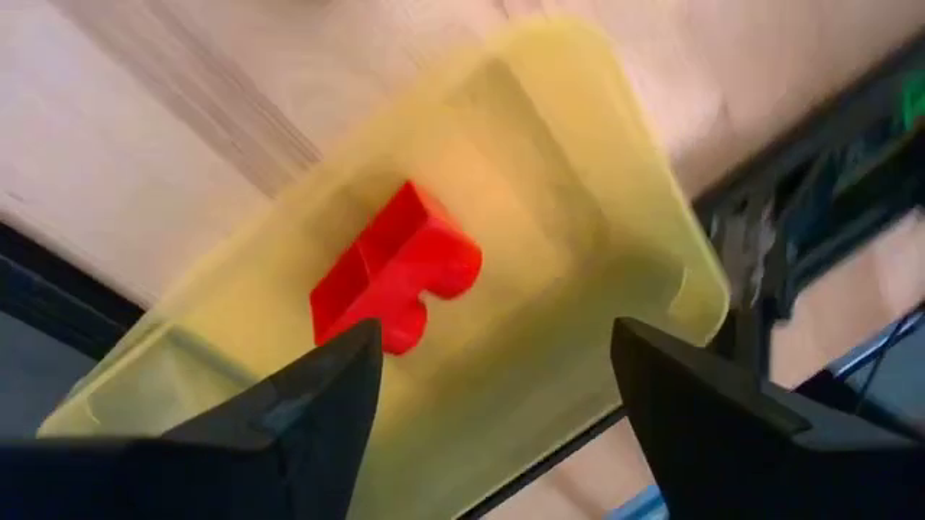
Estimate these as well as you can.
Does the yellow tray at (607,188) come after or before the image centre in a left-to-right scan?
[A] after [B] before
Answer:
[A] after
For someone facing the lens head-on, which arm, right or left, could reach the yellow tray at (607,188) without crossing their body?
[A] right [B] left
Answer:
[B] left
